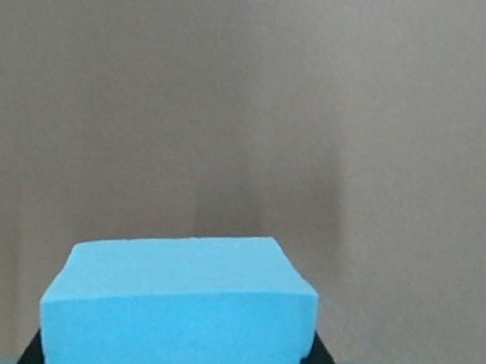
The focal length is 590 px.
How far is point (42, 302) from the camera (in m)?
0.120
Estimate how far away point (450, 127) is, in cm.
19.9
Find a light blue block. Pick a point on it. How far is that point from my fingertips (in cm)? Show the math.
Where the fingertips would meet: at (181, 351), depth: about 16.4 cm
Light blue block: at (174, 341), depth: about 12.1 cm
Forward = object depth - fingertip depth = 12.1 - 16.4 = -4.3 cm
Right of the fingertips: about 0.1 cm
Down from the fingertips: about -1.8 cm
Total distance = sqrt(forward^2 + right^2 + down^2) = sqrt((-4.3)^2 + 0.1^2 + (-1.8)^2) = 4.7 cm
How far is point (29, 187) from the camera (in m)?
0.204
